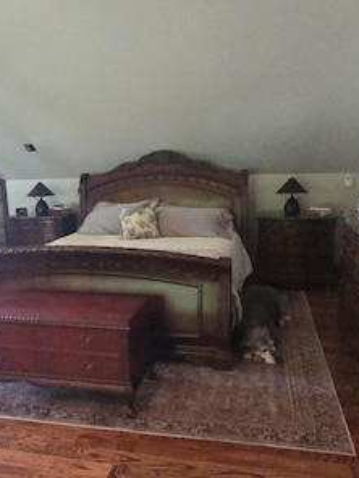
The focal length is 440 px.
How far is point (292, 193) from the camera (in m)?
4.488
